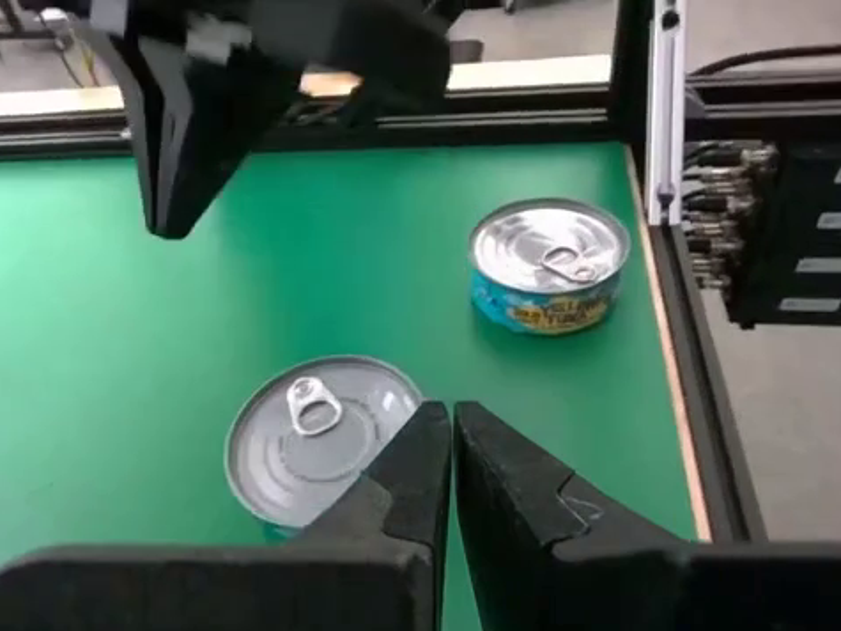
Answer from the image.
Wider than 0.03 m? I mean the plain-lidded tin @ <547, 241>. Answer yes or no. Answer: Yes.
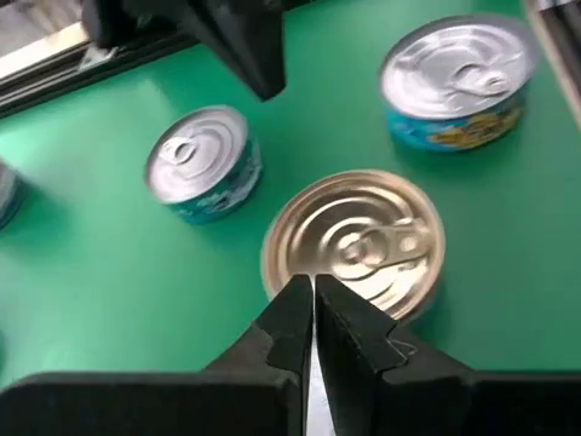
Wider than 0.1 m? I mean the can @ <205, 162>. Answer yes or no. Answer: No.
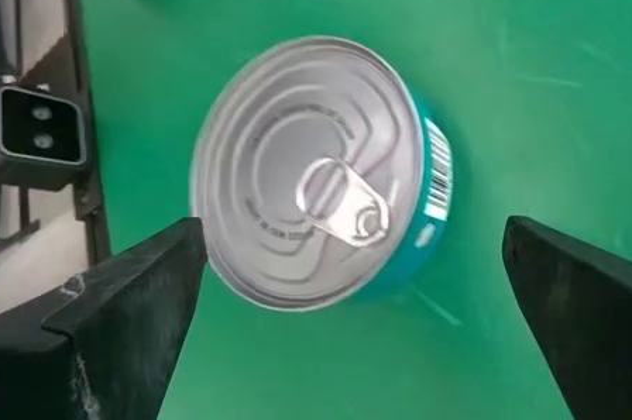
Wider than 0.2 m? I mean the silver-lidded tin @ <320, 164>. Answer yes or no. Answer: No.
